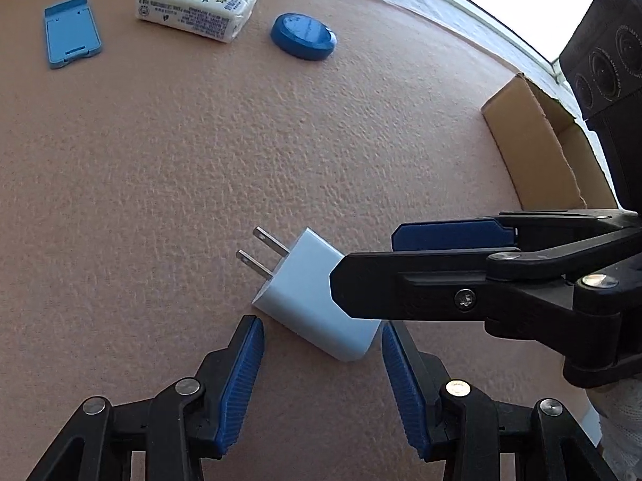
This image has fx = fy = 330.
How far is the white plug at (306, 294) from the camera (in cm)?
12.9
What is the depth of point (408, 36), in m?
0.311
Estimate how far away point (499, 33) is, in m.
0.601
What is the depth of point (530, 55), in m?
0.677
